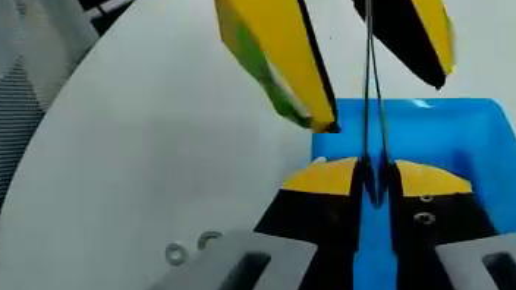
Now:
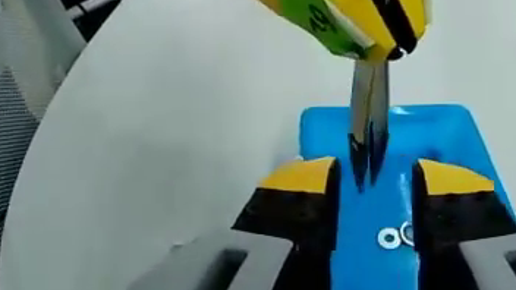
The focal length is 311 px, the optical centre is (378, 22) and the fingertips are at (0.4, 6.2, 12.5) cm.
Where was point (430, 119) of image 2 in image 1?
[457, 113]
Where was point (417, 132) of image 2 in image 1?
[444, 127]
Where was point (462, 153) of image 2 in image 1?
[495, 149]
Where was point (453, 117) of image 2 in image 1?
[483, 112]
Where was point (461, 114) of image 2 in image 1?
[491, 110]
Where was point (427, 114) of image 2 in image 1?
[453, 109]
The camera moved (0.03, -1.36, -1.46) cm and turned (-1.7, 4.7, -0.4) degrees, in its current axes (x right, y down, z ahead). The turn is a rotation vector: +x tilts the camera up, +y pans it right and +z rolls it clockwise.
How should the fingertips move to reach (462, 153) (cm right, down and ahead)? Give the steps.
Match in image 1: (495, 149)
Lens distortion: too large to triangulate
Depth by eye ≈ 20.9 cm
Right of the camera ≈ 6.2 cm
Down from the camera ≈ 9.7 cm
Offset = (right, down, depth) − fingertips = (6.2, 9.7, 20.9) − (0.4, 6.2, 12.5) = (5.8, 3.5, 8.4) cm
Would closing now pinch that exact spot? no
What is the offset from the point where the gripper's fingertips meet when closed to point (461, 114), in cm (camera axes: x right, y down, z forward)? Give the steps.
Match in image 1: (491, 110)
Lens distortion: large, but it mostly cancels out here
Without the rotation = (491, 110) rotated by (1.7, -4.7, 0.4) degrees = (462, 99)
Disparity in y = 99 − 114 = -15 px
Pixels from centre = 99 − 22 = 77 px
Depth = (focal length × move down − pixels from centre × move ahead) / disparity = (311 × (-1.36) − 77 × (-1.46)) / (-15) = (-422.96 − (-112.42)) / (-15) = -310.54 / (-15) = 20.7 cm
Right of the camera ≈ 5.8 cm
Down from the camera ≈ 6.5 cm
Offset = (right, down, depth) − fingertips = (5.8, 6.5, 20.7) − (0.4, 6.2, 12.5) = (5.4, 0.3, 8.2) cm
Would closing now pinch that exact spot? no
